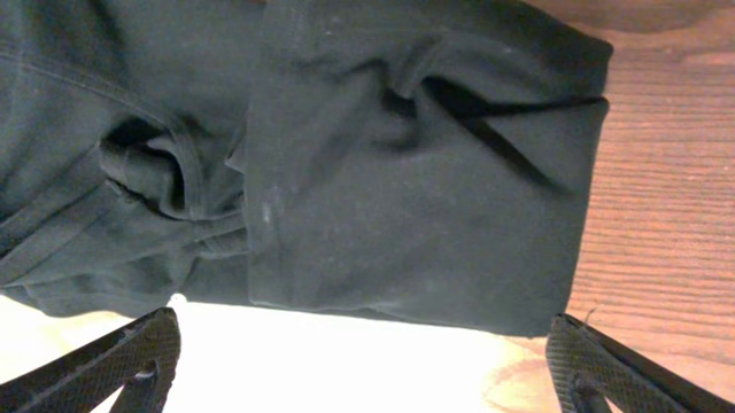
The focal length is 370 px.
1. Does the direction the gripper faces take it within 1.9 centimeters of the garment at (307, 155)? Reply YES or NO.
NO
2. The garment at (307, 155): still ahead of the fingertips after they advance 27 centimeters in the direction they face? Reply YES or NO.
NO
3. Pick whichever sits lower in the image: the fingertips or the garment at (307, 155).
the fingertips
